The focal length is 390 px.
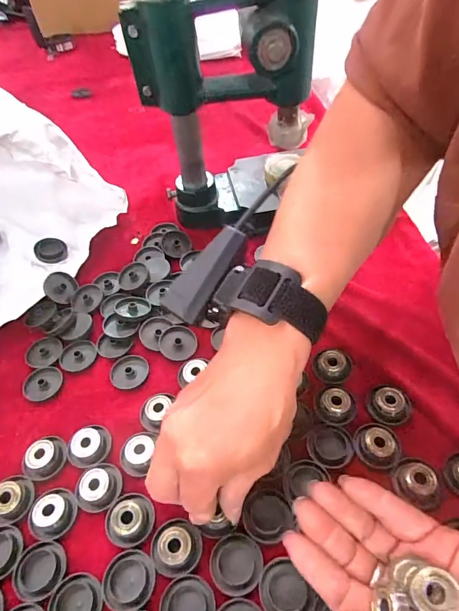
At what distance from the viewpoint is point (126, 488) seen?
27.7cm

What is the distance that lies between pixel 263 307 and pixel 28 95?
756 millimetres

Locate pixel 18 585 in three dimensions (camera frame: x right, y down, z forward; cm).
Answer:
(-13.4, 17.8, 24.1)

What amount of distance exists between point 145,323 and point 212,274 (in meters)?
0.13

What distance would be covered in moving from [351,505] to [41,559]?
8.00 inches

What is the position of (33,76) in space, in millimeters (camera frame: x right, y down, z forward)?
(-386, -450, 808)

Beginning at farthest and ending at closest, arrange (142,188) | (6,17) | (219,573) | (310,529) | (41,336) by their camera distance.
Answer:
(6,17), (142,188), (41,336), (219,573), (310,529)

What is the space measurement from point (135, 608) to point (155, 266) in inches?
11.41

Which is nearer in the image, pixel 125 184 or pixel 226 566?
pixel 226 566

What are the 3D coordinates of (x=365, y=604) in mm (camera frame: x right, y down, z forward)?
(69, 151, 189)

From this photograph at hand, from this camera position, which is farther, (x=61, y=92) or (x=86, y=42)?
(x=86, y=42)

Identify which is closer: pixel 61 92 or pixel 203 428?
pixel 203 428

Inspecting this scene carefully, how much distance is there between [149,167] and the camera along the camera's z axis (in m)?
0.55

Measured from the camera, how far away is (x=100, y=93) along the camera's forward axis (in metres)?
0.74

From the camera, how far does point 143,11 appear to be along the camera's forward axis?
317mm

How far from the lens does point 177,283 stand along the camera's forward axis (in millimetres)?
258

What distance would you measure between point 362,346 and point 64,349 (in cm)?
26.6

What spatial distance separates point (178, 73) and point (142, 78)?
32 mm

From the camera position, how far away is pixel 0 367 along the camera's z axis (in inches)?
13.69

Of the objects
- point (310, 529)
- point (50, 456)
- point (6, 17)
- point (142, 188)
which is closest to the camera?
point (310, 529)

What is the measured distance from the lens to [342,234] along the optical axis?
0.742 feet

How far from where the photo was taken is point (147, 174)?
54.1cm

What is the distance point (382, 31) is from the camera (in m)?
0.22
